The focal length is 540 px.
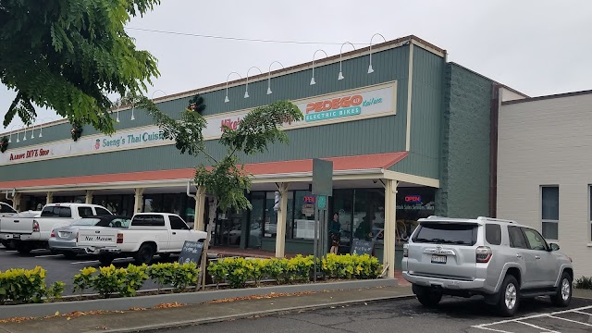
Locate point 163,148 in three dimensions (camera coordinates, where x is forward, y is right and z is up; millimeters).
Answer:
(26922, -6678, 907)

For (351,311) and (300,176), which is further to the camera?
(300,176)

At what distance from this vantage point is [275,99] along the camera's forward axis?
21312 millimetres

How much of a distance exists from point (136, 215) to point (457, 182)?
10.6 m

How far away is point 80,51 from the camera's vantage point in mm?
6598

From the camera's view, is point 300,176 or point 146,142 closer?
point 300,176

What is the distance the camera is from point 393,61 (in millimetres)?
17562

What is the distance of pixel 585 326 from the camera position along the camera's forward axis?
9586 mm

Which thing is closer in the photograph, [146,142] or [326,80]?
[326,80]

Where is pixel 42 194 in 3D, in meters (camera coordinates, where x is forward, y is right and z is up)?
(37.28, -17.69, -1.97)

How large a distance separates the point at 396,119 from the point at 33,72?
41.1 feet

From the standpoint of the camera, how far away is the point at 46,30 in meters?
6.30

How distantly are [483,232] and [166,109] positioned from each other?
2050cm

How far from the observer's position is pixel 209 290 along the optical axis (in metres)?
10.9

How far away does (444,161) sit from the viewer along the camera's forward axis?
17.7 metres

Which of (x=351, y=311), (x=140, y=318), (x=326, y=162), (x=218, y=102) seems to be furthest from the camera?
(x=218, y=102)

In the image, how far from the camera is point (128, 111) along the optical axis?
98.2 feet

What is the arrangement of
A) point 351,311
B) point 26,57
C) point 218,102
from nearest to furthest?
point 26,57
point 351,311
point 218,102

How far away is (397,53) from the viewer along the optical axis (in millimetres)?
17500

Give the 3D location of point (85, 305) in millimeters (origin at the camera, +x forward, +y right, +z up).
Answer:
(8875, -3490, -2309)

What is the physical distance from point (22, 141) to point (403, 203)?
33.2 metres

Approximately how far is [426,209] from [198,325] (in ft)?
36.5

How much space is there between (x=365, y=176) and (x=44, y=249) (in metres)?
13.2
